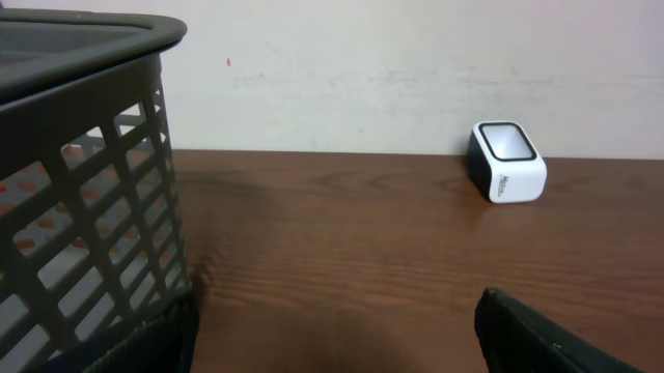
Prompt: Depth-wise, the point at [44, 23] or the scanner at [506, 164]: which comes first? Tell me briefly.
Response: That would be the point at [44, 23].

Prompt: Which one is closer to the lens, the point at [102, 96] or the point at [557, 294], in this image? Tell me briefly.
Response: That would be the point at [102, 96].

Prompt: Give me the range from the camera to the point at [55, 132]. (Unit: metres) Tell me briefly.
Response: Around 0.153 meters.

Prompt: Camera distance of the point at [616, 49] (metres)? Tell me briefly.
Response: That's 0.535 meters.

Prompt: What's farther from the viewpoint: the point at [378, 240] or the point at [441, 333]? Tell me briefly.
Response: The point at [378, 240], by depth.

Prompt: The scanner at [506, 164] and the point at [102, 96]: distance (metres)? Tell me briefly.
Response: Estimated: 0.503 meters.

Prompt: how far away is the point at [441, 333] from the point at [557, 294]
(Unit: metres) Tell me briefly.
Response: Somewhere around 0.153 meters.

